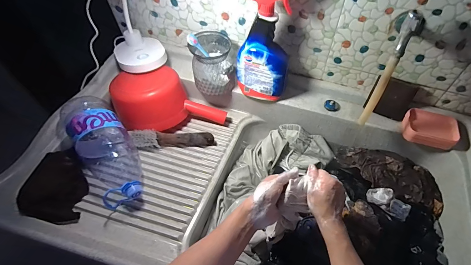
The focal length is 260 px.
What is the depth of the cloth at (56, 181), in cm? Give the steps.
Edges: (58, 150), (58, 225)
Physical size ≈ 15.2 cm
Size in pixels = 225 − 150 = 75 px
Depth = focal length × physical size / size in pixels = 260 × 15.2 / 75 = 52.7 cm
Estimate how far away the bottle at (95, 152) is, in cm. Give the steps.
Edges: (76, 97), (136, 199)
Physical size ≈ 25.7 cm
Size in pixels = √((136 − 76)² + (199 − 97)²) = 118 px
Depth = focal length × physical size / size in pixels = 260 × 25.7 / 118 = 56.6 cm
